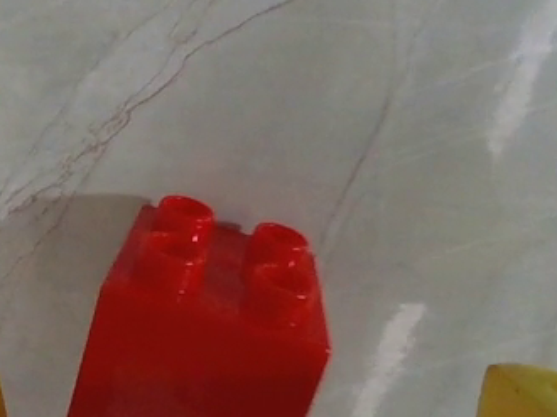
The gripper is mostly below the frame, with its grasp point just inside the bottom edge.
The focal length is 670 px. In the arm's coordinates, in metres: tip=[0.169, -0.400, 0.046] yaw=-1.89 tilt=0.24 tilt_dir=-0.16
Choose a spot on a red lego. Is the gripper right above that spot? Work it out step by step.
Red lego: pixel (208, 350)
Where the gripper would land: (240, 401)
Offset right in the image ≈ -0.004 m
Offset up in the image ≈ 0.010 m
Image right, in the arm's axes = (cos(yaw), sin(yaw)) = (cos(-1.89), sin(-1.89)) = (-0.314, -0.949)
Image up, in the arm's axes = (-sin(yaw), cos(yaw)) = (0.949, -0.314)
Move = offset right · image right + offset up · image up = -0.004 · (-0.314, -0.949) + 0.010 · (0.949, -0.314) = (0.011, 0.001) m
Target = tip + move = (0.169, -0.400) + (0.011, 0.001) = (0.180, -0.399) m
Distance to move = √(0.011² + 0.001²) = 0.011 m
Lined up (within 0.02 m)? 0.011 < 0.02, so yes
